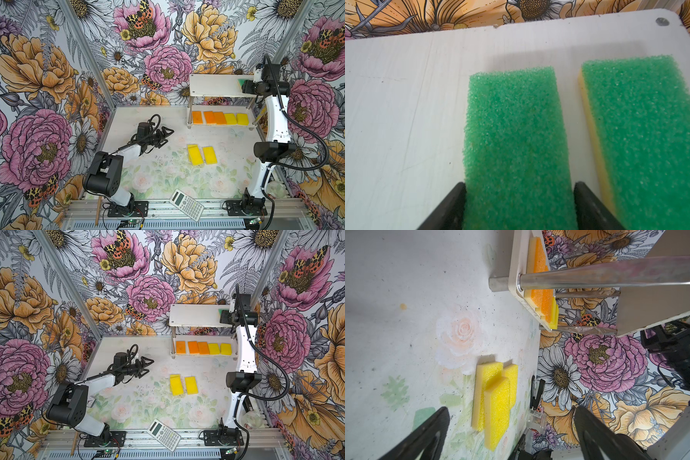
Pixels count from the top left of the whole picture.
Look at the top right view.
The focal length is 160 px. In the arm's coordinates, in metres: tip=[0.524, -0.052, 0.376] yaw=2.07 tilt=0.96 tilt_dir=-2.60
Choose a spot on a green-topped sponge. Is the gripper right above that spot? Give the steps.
Green-topped sponge: pixel (513, 125)
Spot straight below the gripper: (521, 189)
Offset right in the picture ≈ -0.005 m
Offset up in the picture ≈ 0.035 m
Picture right, in the arm's axes = (cos(yaw), sin(yaw)) = (cos(2.07), sin(2.07)) = (-0.479, 0.878)
Picture up, in the arm's axes = (-sin(yaw), cos(yaw)) = (-0.878, -0.479)
Move = offset right * picture right + offset up * picture up = -0.005 * (-0.479, 0.878) + 0.035 * (-0.878, -0.479) = (-0.028, -0.021) m
New position = tip + move = (0.524, -0.052) + (-0.028, -0.021) = (0.496, -0.073) m
Distance to move = sqrt((-0.028)^2 + (-0.021)^2) = 0.035 m
Lined up (within 0.02 m)? 0.035 >= 0.02, so no
